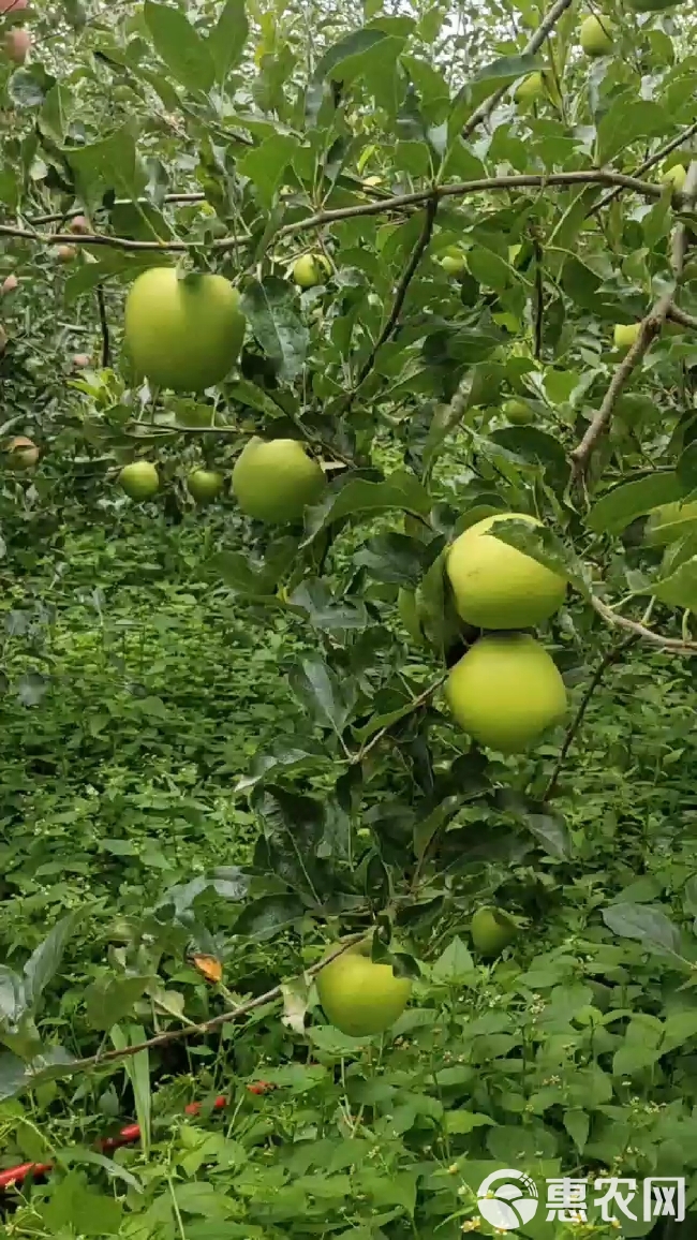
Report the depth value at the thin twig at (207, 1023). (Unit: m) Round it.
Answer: 1.3 meters
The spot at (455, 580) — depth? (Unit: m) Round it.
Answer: 1.2 meters
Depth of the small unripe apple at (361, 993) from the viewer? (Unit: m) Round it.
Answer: 1.3 meters
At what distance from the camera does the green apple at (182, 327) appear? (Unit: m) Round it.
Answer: 1.2 meters
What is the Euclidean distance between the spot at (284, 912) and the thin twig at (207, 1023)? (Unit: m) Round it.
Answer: 0.1 meters
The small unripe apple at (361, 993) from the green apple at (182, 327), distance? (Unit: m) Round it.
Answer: 0.5 meters
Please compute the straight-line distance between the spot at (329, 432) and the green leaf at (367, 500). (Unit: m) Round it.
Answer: 0.1 meters
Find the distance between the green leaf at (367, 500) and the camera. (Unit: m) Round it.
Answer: 1.2 meters
